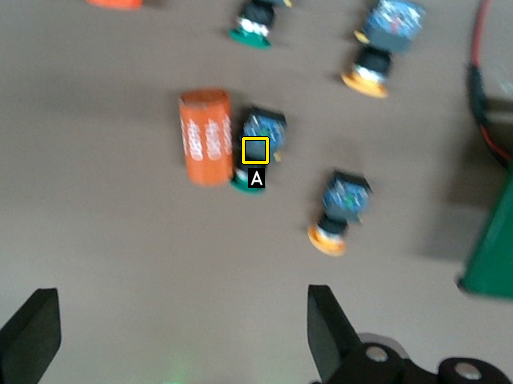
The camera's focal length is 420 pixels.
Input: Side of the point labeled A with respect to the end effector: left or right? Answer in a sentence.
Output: I'd say right.
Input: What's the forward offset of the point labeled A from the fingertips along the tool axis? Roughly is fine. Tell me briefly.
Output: Close to 23 cm.
